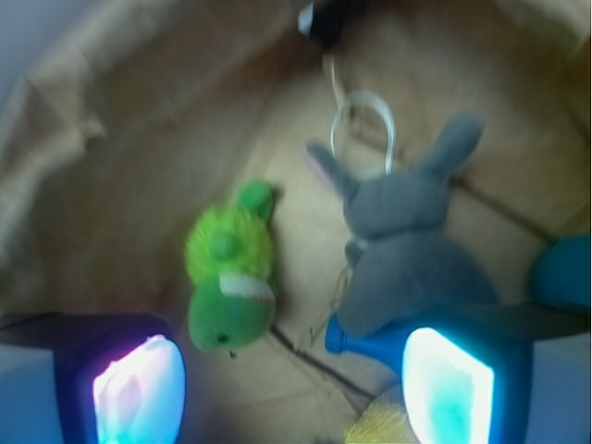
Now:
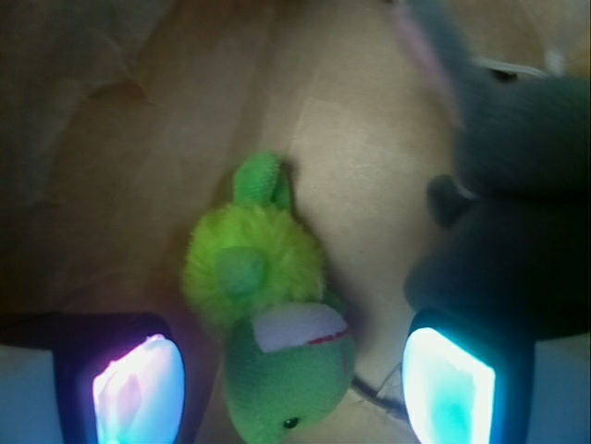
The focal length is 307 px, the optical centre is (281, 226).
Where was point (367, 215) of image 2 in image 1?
[305, 227]
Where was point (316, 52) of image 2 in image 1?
[292, 117]
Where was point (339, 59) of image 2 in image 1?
[305, 125]
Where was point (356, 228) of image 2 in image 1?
[297, 234]
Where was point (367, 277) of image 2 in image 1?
[298, 267]
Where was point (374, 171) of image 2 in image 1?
[314, 200]
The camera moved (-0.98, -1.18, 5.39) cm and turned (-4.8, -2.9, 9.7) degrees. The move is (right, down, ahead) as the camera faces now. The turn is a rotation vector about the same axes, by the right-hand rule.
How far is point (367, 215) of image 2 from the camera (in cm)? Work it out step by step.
Same point in image 1: (305, 227)
Lens distortion: small
Corrected for the turn = (305, 227) rotated by (4.8, 2.9, -9.7) degrees = (318, 196)
Shift in x = 318 − 367 = -49 px
Pixels from centre = 318 − 281 = 37 px
Depth = (focal length × move right − pixels from centre × move ahead) ÷ shift = (307 × (-0.98) − 37 × 5.39) ÷ (-49) = (-300.86 − 199.43) ÷ (-49) = -500.29 ÷ (-49) = 10.2 cm
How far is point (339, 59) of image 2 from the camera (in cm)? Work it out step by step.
Same point in image 1: (305, 125)
Lens distortion: small
Corrected for the turn = (305, 125) rotated by (4.8, 2.9, -9.7) degrees = (301, 91)
Shift in x = 301 − 339 = -38 px
Pixels from centre = 301 − 281 = 20 px
Depth = (focal length × move right − pixels from centre × move ahead) ÷ shift = (307 × (-0.98) − 20 × 5.39) ÷ (-38) = (-300.86 − 107.8) ÷ (-38) = -408.66 ÷ (-38) = 10.8 cm
